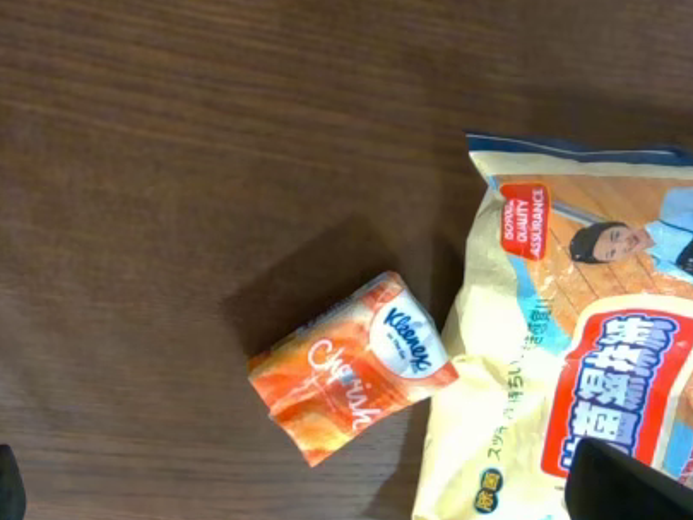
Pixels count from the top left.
What's the distance from my viewpoint to point (69, 498)?
A: 9 cm B: 25 cm C: 15 cm D: 41 cm
B
Can you tell how far point (139, 481) is from the camera?
A: 5 cm B: 8 cm C: 14 cm D: 25 cm
D
Based on this photo, what's the distance between point (377, 395) and point (596, 33)?
A: 9 cm B: 18 cm C: 78 cm D: 37 cm
B
What is the depth value of point (596, 33)?
A: 17 cm B: 37 cm C: 25 cm
C
What's the camera depth reading for point (137, 305)?
A: 12 cm B: 24 cm
B
What's the depth of point (377, 395) in this frame?
A: 35 cm B: 15 cm C: 23 cm D: 54 cm
C
